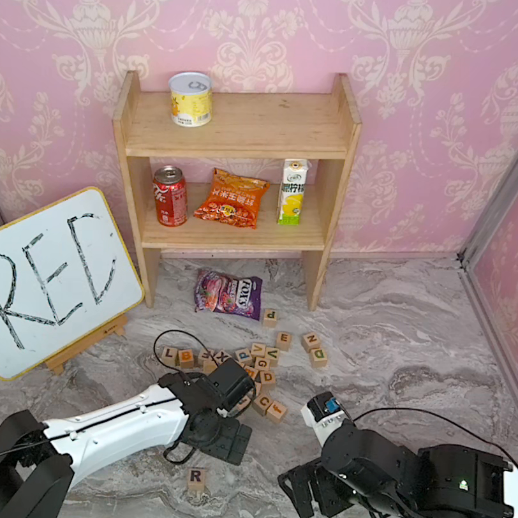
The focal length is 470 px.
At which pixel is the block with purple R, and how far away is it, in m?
(197, 479), 0.844 m
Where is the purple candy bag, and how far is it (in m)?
(214, 291), 1.111 m
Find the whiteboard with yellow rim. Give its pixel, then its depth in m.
(32, 287), 0.916 m
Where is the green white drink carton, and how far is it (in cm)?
(292, 191), 92.4 cm
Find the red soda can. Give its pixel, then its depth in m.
(170, 188), 0.906 m
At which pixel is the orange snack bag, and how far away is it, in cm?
(236, 199), 98.7 cm
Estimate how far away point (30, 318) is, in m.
0.938
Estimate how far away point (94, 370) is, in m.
1.022
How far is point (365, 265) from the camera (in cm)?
121.6
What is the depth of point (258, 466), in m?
0.888
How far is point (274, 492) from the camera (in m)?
0.855
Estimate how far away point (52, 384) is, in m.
0.998
